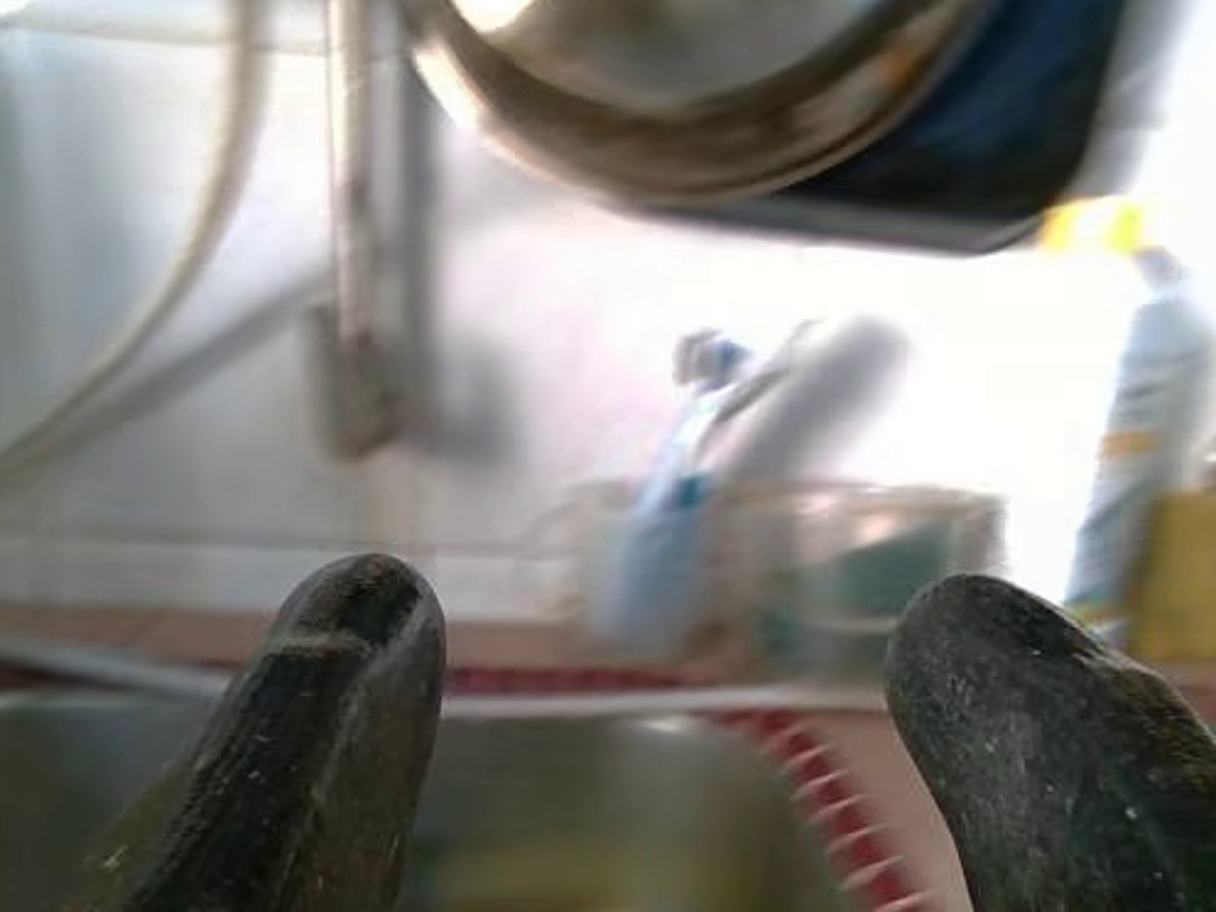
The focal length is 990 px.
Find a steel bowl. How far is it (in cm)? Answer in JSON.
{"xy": [638, 74], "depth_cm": 39.6}
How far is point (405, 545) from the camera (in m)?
0.512
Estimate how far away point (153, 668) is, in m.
0.434
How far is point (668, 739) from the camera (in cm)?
44.6
